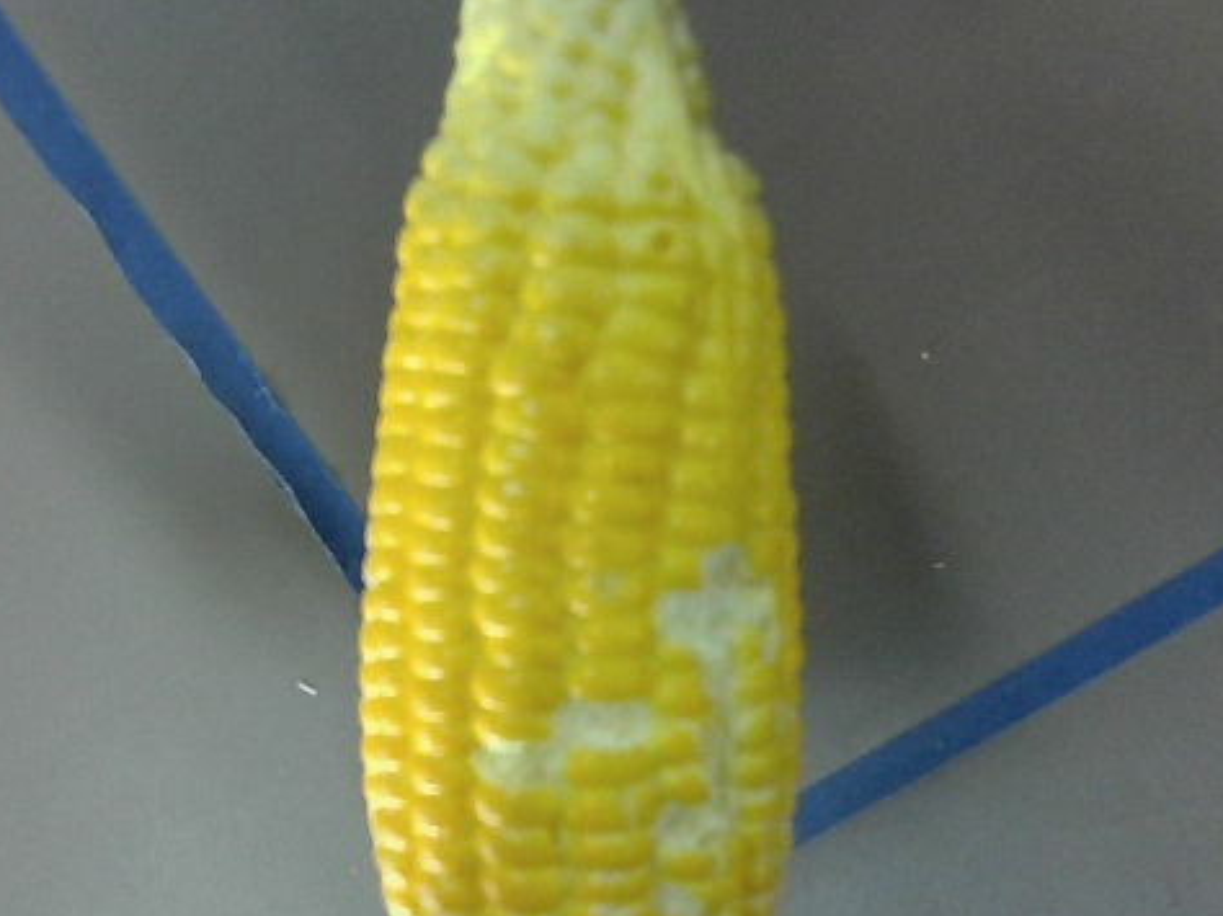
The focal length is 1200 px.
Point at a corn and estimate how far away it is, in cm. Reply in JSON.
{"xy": [581, 654], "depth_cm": 11.3}
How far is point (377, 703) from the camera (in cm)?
12.5
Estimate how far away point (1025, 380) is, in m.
0.20
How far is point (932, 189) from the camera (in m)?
0.20
